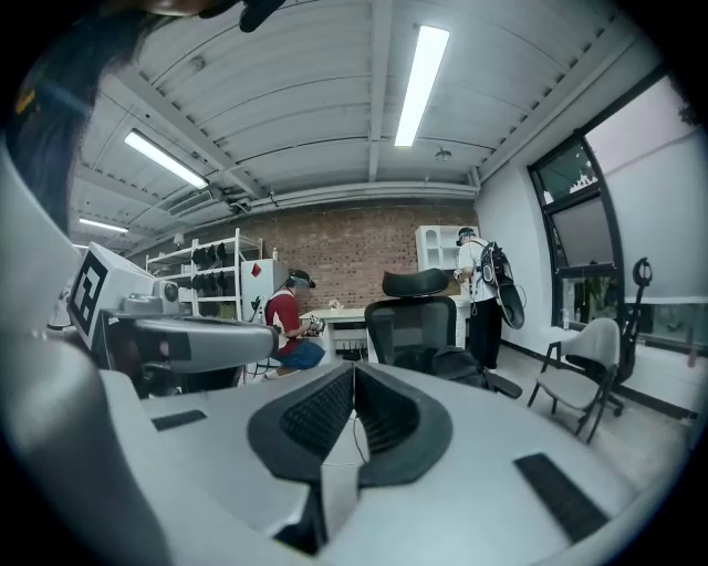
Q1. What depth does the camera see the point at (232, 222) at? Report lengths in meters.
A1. ~2.69 metres

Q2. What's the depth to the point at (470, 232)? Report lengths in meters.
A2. ~1.62 metres

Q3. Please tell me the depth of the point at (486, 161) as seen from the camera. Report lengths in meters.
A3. ~1.81 metres

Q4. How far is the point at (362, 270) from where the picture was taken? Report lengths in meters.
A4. ~2.55 metres

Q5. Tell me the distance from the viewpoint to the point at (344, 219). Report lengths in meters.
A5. ~2.57 metres

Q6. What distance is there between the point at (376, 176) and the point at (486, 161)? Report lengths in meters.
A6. ~1.76 metres

